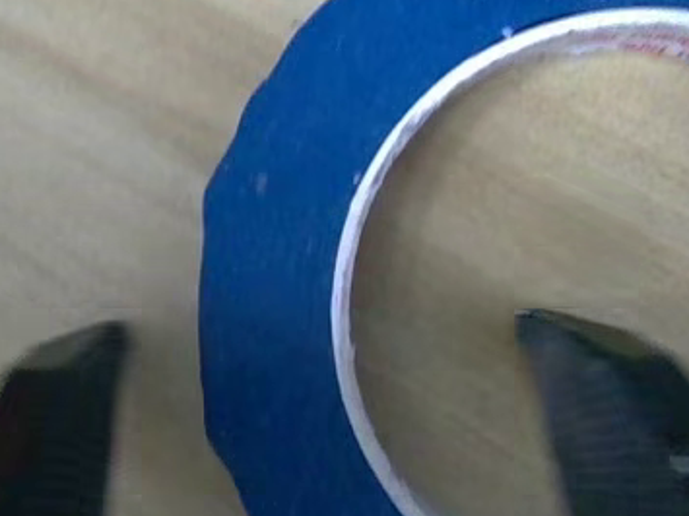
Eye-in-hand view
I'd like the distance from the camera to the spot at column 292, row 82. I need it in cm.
10.7
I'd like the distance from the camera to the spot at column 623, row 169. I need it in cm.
11.4
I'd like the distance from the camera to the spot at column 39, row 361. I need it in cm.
8.2
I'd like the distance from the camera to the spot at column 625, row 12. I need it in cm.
10.7
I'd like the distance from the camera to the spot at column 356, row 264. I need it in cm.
10.7
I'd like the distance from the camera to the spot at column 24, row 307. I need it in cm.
10.4
